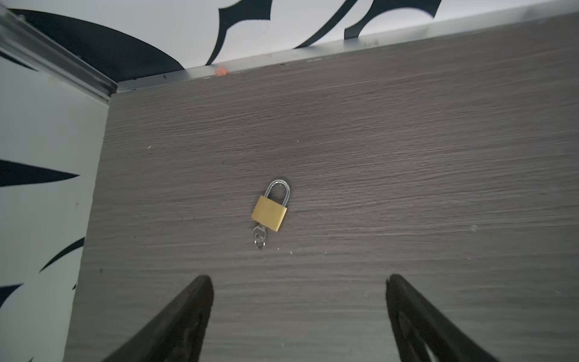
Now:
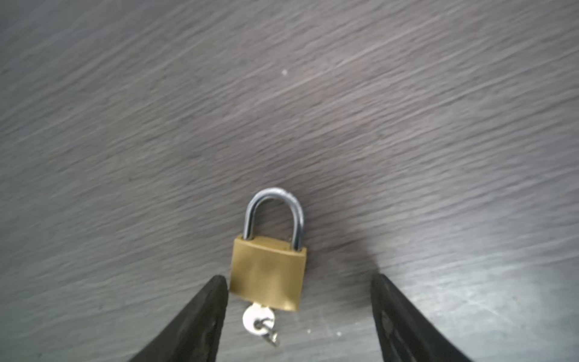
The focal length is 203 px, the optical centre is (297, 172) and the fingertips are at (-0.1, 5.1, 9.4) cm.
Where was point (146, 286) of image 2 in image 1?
[210, 211]
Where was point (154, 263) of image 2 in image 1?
[218, 201]
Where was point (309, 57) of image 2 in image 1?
[307, 139]
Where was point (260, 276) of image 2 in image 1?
[265, 213]
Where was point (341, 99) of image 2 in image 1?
[315, 155]
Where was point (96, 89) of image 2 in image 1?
[223, 126]
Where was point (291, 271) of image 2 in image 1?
[279, 212]
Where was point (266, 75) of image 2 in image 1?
[290, 140]
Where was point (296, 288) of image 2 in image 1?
[278, 221]
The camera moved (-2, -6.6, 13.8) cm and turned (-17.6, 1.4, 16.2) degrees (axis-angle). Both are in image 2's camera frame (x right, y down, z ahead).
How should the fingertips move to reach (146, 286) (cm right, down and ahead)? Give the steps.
Match in image 1: (210, 211)
Lens distortion: small
Without the rotation = (210, 211) rotated by (17.6, -1.4, -16.2) degrees = (212, 172)
Disparity in y = 172 − 286 = -114 px
Pixels from centre = 172 − 172 = 0 px
Depth = (focal length × move down − pixels from centre × move ahead) ÷ disparity = (203 × (-6.6) − 0 × 13.8) ÷ (-114) = (-1339.8 − 0) ÷ (-114) = -1339.8 ÷ (-114) = 11.8 cm
Right of the camera ≈ -8.8 cm
Down from the camera ≈ 6.2 cm
From the fingertips = (right, down, depth) − fingertips = (-8.8, 6.2, 11.8) − (-0.1, 5.1, 9.4) = (-8.7, 1.1, 2.4) cm
Would the fingertips close on that exact spot? no
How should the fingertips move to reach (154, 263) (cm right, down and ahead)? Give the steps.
Match in image 1: (218, 201)
Lens distortion: small
Without the rotation = (218, 201) rotated by (17.6, -1.4, -16.2) degrees = (216, 161)
Disparity in y = 161 − 263 = -102 px
Pixels from centre = 161 − 172 = -11 px
Depth = (focal length × move down − pixels from centre × move ahead) ÷ disparity = (203 × (-6.6) − (-11) × 13.8) ÷ (-102) = (-1339.8 − (-151.8)) ÷ (-102) = -1188 ÷ (-102) = 11.6 cm
Right of the camera ≈ -8.2 cm
Down from the camera ≈ 4.9 cm
From the fingertips = (right, down, depth) − fingertips = (-8.2, 4.9, 11.6) − (-0.1, 5.1, 9.4) = (-8.1, -0.2, 2.2) cm
Would the fingertips close on that exact spot? no
